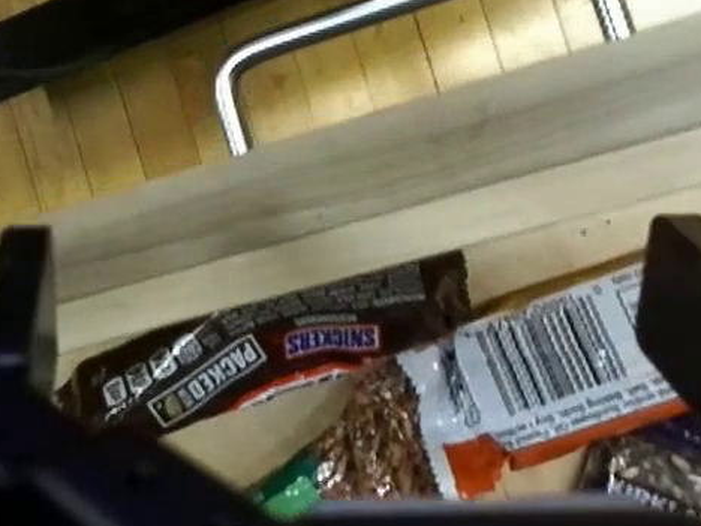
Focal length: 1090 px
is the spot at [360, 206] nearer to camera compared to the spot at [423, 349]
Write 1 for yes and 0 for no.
1

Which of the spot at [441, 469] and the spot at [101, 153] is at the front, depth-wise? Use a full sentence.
In this photo, of the spot at [441, 469] and the spot at [101, 153], the one closer to the camera is the spot at [441, 469].

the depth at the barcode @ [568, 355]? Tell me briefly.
The depth of the barcode @ [568, 355] is 312 millimeters.

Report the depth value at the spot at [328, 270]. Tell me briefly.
The depth of the spot at [328, 270] is 247 millimeters.

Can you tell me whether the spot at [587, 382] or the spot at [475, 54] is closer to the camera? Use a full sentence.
Out of the spot at [587, 382] and the spot at [475, 54], closest to the camera is the spot at [587, 382].

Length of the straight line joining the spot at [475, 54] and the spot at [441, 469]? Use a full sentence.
The spot at [475, 54] and the spot at [441, 469] are 737 millimeters apart.

